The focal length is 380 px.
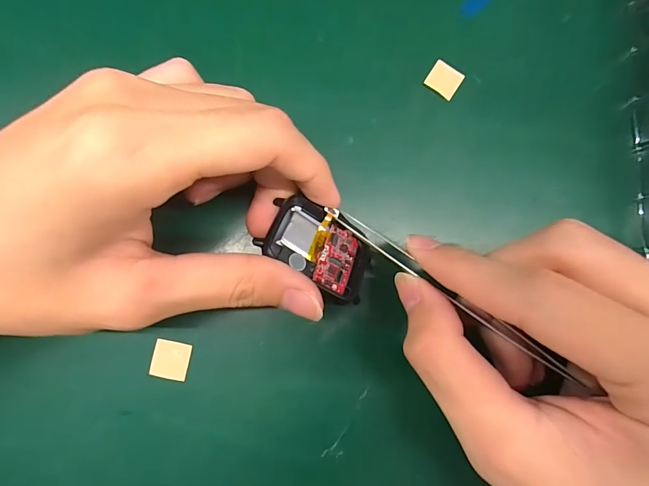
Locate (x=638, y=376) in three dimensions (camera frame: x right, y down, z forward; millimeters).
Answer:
(80, 34, 97)

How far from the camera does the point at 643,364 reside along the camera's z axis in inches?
3.77

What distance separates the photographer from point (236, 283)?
13.1cm

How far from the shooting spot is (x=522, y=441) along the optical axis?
4.42 inches

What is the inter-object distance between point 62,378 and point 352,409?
0.408 ft

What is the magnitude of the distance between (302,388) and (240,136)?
4.52 inches

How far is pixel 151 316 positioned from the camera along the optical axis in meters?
0.124

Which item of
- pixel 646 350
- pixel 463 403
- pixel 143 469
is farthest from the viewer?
pixel 143 469

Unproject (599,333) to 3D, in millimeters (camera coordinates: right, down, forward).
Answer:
(74, 24, 102)

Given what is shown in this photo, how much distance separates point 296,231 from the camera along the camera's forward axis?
0.507 ft

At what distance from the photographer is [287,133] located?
0.126 meters

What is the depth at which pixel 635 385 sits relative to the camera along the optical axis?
0.098 metres

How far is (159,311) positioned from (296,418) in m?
0.084

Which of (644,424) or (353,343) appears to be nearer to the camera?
(644,424)

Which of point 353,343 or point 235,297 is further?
point 353,343

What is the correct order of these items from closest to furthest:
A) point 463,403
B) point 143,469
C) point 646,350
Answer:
point 646,350, point 463,403, point 143,469

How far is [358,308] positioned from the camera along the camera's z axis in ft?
0.582

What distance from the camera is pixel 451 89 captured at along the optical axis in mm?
183

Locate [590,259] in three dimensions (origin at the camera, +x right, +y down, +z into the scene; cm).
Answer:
(8.0, 0.5, 11.4)

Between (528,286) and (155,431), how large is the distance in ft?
0.513

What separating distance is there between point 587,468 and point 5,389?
0.697 feet

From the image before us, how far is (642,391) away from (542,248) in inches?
1.80

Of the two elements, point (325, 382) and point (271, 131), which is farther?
point (325, 382)
